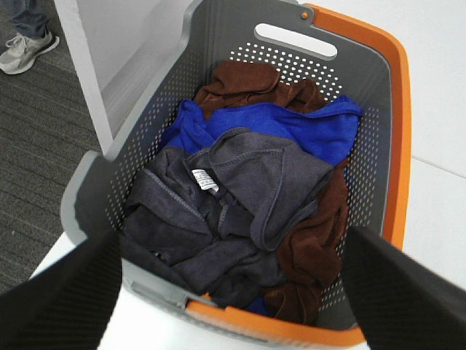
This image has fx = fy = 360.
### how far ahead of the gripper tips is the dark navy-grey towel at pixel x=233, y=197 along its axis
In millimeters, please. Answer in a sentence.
The approach depth from the fingertips to the dark navy-grey towel at pixel x=233, y=197 is about 279 millimeters.

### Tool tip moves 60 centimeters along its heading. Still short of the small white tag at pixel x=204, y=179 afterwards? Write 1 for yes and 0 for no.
0

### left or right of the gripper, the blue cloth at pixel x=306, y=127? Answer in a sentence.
Aligning the TCP with the blue cloth at pixel x=306, y=127 requires a shift to the right.

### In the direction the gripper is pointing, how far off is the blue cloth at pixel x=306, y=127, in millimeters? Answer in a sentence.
The approach depth from the fingertips to the blue cloth at pixel x=306, y=127 is about 386 millimeters.

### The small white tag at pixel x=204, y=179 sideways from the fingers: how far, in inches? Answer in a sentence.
The left/right gap between the gripper fingers and the small white tag at pixel x=204, y=179 measures 1.0 inches to the left.

